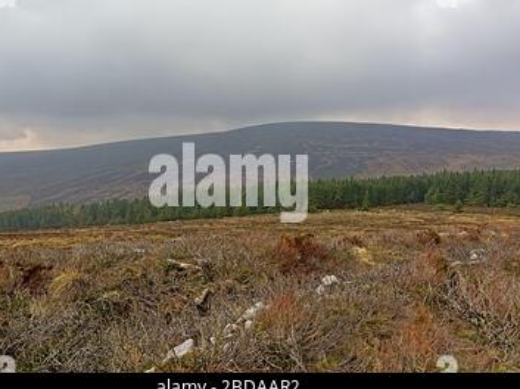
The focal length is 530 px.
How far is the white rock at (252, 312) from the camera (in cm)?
644.9
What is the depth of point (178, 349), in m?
5.52
